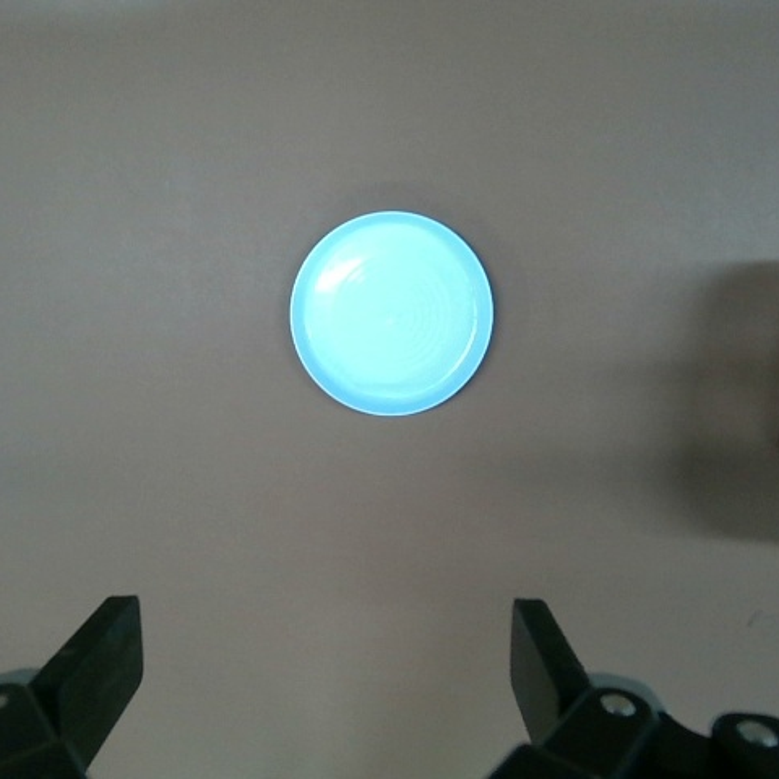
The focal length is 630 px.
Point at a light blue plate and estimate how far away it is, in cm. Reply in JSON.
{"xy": [390, 296], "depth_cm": 58.3}
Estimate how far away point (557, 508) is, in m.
0.60
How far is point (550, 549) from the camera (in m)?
0.61
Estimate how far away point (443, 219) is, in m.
0.58
